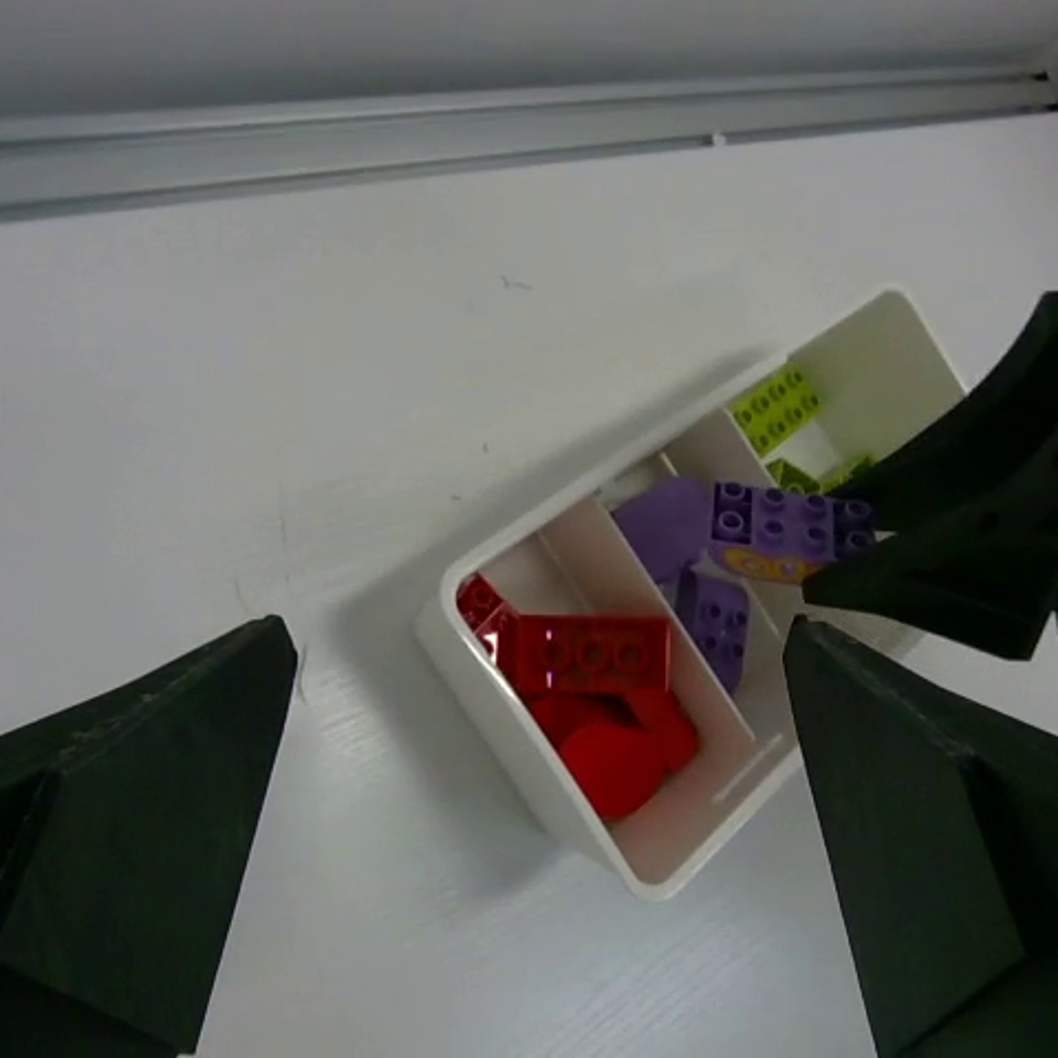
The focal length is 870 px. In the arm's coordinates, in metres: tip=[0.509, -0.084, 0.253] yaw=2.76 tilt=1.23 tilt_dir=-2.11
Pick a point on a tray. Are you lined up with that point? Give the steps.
Tray: pixel (503, 710)
Going straight down, the gripper lands at: (325, 744)
Offset right in the image ~ 0.053 m
Offset up in the image ~ 0.008 m
Image right, in the arm's axes = (cos(yaw), sin(yaw)) = (cos(2.76), sin(2.76)) = (-0.928, 0.372)
Image up, in the arm's axes = (-sin(yaw), cos(yaw)) = (-0.372, -0.928)
Move = offset right * image right + offset up * image up = 0.053 * (-0.928, 0.372) + 0.008 * (-0.372, -0.928) = (-0.052, 0.012) m
Goal = tip + move = (0.509, -0.084) + (-0.052, 0.012) = (0.457, -0.072) m
Distance to move = sqrt((-0.052)**2 + 0.012**2) = 0.053 m
Lined up (within 0.02 m)? 0.053 >= 0.02, so no
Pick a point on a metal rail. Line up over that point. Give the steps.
Metal rail: pixel (415, 144)
Going straight down, the gripper lands at: (325, 744)
Offset right in the image ~ 0.018 m
Offset up in the image ~ 0.301 m
Image right, in the arm's axes = (cos(yaw), sin(yaw)) = (cos(2.76), sin(2.76)) = (-0.928, 0.372)
Image up, in the arm's axes = (-sin(yaw), cos(yaw)) = (-0.372, -0.928)
Move = offset right * image right + offset up * image up = 0.018 * (-0.928, 0.372) + 0.301 * (-0.372, -0.928) = (-0.129, -0.273) m
Goal = tip + move = (0.509, -0.084) + (-0.129, -0.273) = (0.380, -0.357) m
Distance to move = sqrt((-0.129)**2 + (-0.273)**2) = 0.302 m
Lined up before the move (within 0.02 m)? 0.302 >= 0.02, so no
